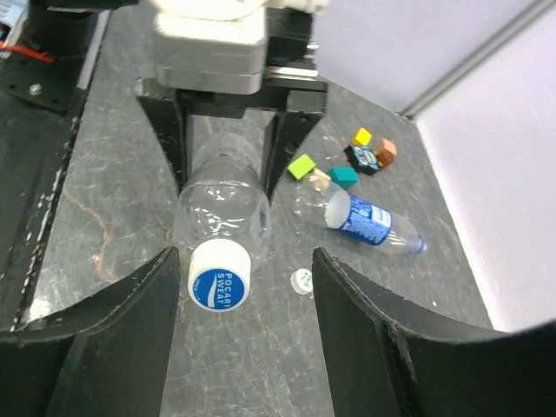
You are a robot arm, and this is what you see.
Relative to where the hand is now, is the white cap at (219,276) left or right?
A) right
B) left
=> B
